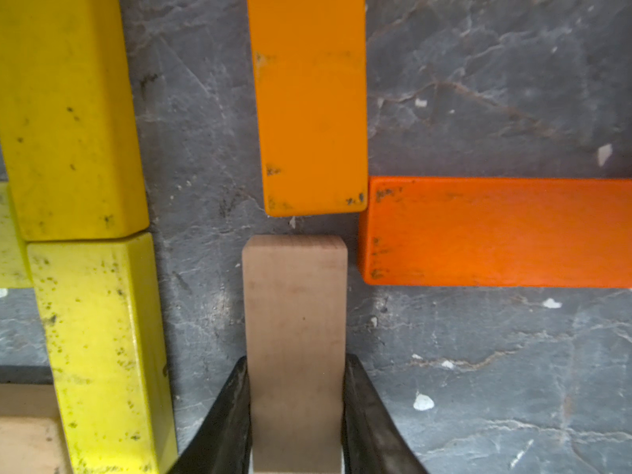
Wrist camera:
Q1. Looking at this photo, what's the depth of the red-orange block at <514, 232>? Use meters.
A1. It's about 0.076 m away.

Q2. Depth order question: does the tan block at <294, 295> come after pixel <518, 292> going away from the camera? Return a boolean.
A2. False

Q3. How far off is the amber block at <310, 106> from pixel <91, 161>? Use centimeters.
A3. Roughly 5.8 cm in a straight line.

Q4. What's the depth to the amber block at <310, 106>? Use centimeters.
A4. I'd estimate 6.6 cm.

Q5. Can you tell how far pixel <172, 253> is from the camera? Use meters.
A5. Close to 0.085 m.

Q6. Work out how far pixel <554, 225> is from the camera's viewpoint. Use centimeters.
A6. 7.7 cm.

